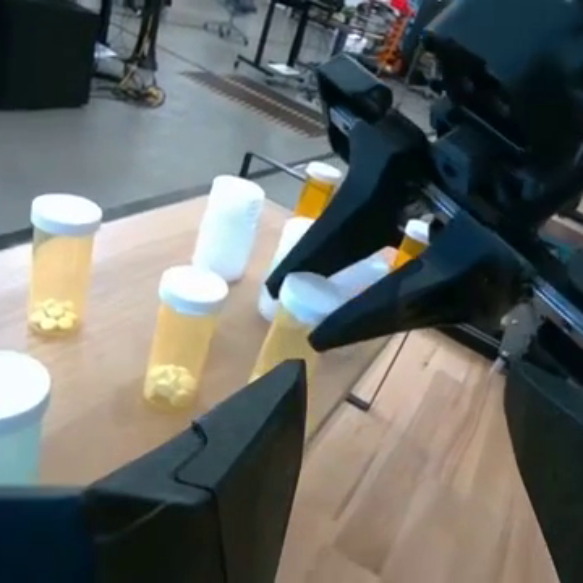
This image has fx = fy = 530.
**Question:** Which direction, left or right as seen in the image, should the yellow medicine bottle at (323, 175) be nudged to get it farther from the yellow pill bottle at (193, 289)?
**Answer:** right

**Question:** If the yellow pill bottle at (193, 289) tows the yellow medicine bottle at (323, 175) behind it, which way is the pair heading in the image, left or right?
**Answer:** left

